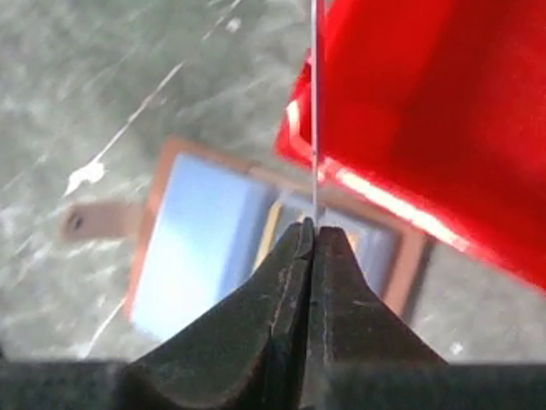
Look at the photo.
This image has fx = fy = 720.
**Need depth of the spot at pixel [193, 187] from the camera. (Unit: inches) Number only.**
15.0

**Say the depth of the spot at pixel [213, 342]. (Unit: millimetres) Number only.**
87

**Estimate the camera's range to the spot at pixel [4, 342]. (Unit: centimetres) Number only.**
48.0

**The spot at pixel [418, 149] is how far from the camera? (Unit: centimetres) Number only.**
32.2

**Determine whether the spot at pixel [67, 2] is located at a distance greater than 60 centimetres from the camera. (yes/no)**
no

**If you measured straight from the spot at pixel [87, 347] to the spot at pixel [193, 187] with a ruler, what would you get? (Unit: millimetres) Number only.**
126

